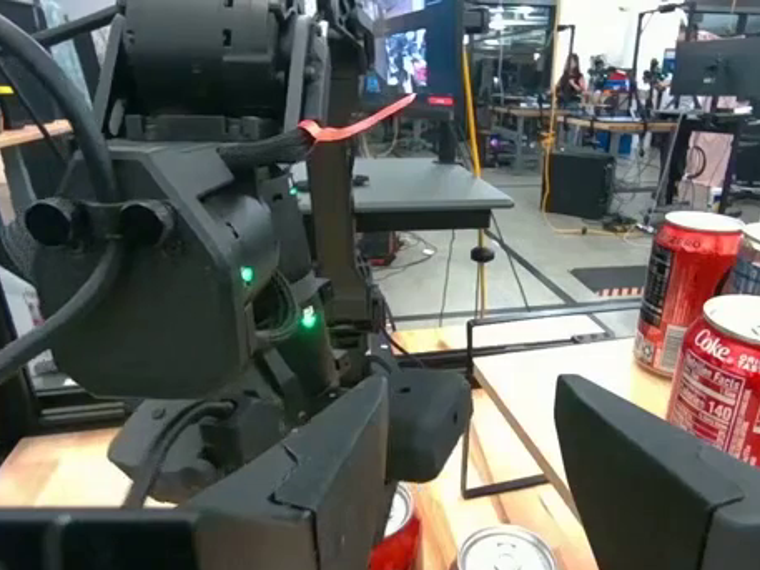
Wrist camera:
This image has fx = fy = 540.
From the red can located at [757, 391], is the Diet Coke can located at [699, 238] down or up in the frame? up
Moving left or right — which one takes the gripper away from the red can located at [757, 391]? left
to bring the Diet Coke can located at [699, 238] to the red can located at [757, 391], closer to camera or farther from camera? closer
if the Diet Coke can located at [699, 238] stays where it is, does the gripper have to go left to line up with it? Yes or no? No
